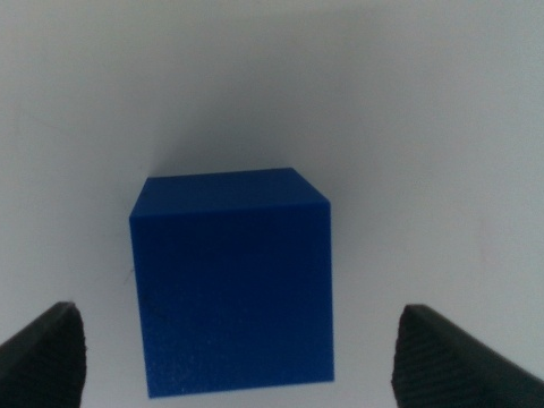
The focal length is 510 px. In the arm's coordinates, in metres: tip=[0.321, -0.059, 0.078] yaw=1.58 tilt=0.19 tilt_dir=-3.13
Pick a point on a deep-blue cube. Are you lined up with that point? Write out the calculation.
Deep-blue cube: pixel (230, 228)
Where the gripper would land: (239, 316)
Offset right in the image ≈ -0.003 m
Offset up in the image ≈ 0.023 m
Image right, in the arm's axes = (cos(yaw), sin(yaw)) = (cos(1.58), sin(1.58)) = (-0.009, 1.000)
Image up, in the arm's axes = (-sin(yaw), cos(yaw)) = (-1.000, -0.009)
Move = offset right × image right + offset up × image up = -0.003 × (-0.009, 1.000) + 0.023 × (-1.000, -0.009) = (-0.023, -0.003) m
New position = tip + move = (0.321, -0.059) + (-0.023, -0.003) = (0.298, -0.062) m
Distance to move = √((-0.023)² + (-0.003)²) = 0.023 m
Lined up (within 0.02 m)? 0.023 ≥ 0.02, so no
